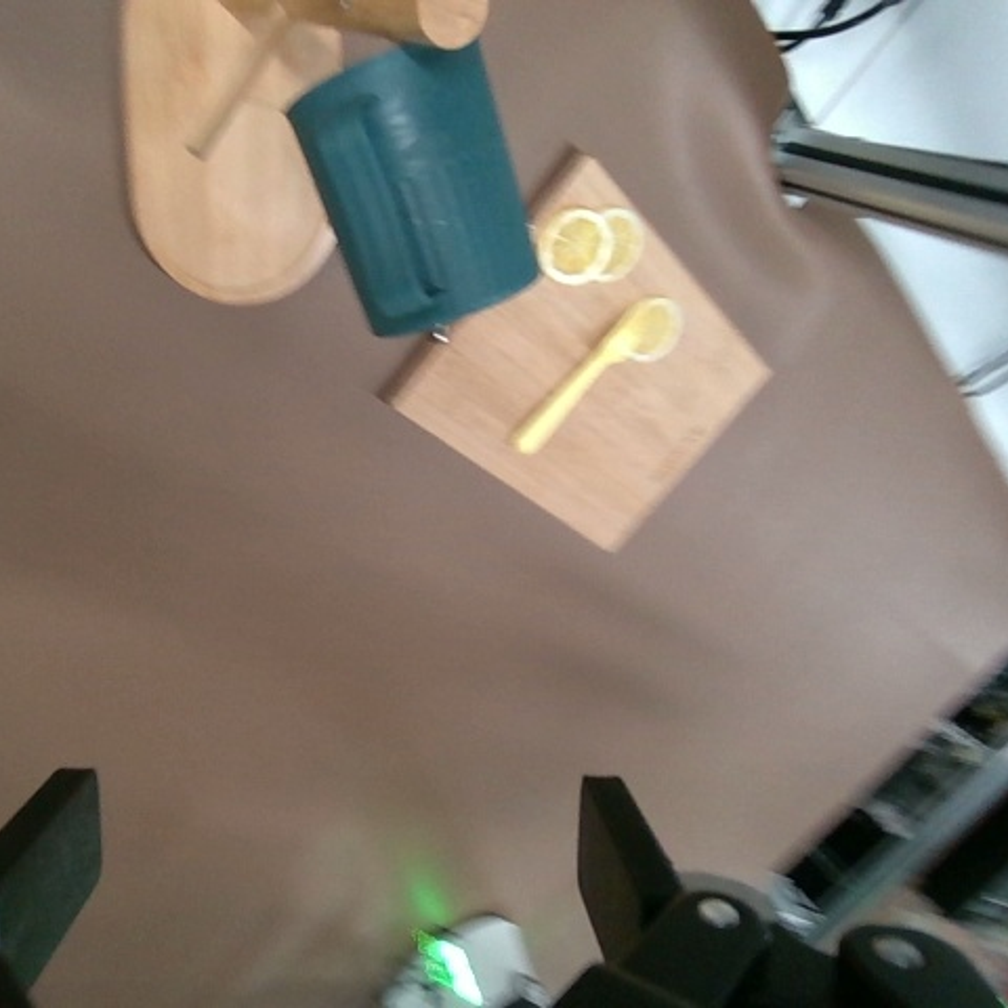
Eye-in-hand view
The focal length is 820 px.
* **required jaw opening for the cup:** 3 inches
